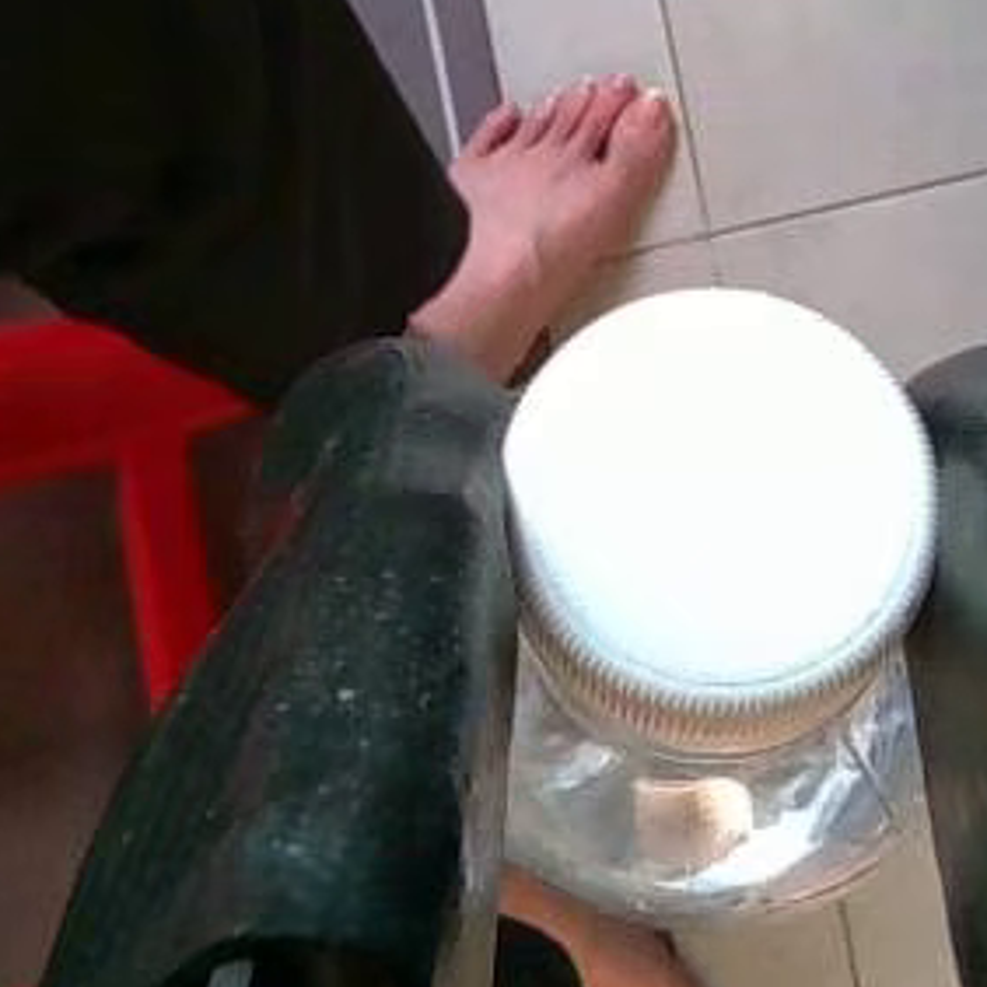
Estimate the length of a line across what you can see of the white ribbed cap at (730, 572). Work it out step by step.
Actual span: about 3.0 cm
Endpoints: (699, 293), (751, 749)
Span in the image = sqrt((751 - 699)^2 + (749 - 293)^2) = 459 px
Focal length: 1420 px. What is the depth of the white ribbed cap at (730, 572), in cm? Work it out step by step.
Depth = focal length * actual span / span in the image = 1420 * 3.0 / 459 = 9.3 cm
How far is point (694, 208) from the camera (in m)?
0.698
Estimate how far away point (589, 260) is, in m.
0.659
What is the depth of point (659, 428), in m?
0.088
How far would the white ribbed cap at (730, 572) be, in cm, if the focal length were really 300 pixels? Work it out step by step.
Depth = focal length * actual span / span in the image = 300 * 3.0 / 459 = 2.0 cm
